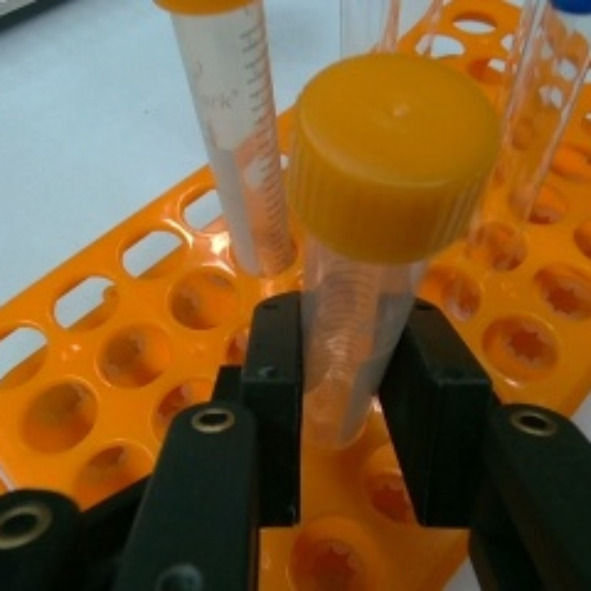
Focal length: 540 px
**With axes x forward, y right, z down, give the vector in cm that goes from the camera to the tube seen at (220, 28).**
(8.7, -1.1, -4.4)

